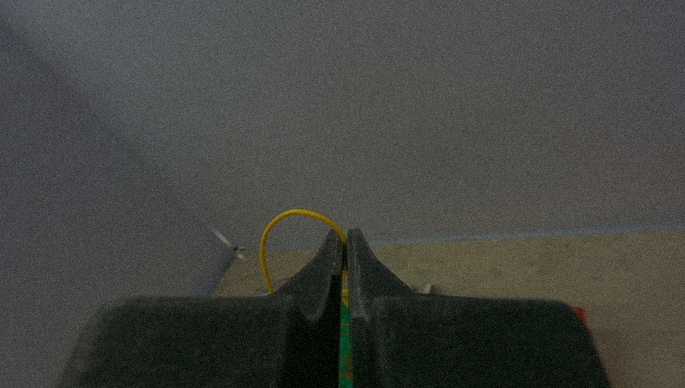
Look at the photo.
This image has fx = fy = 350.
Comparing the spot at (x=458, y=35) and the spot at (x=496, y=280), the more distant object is the spot at (x=496, y=280).
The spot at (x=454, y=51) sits 0.429 metres from the camera.
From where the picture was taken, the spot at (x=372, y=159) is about 0.603 metres away.
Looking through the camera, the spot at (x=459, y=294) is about 0.590 metres away.
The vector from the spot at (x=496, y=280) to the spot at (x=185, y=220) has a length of 0.773 metres.
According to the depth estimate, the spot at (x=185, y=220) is 0.934 metres from the camera.
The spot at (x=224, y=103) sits 0.615 metres from the camera.
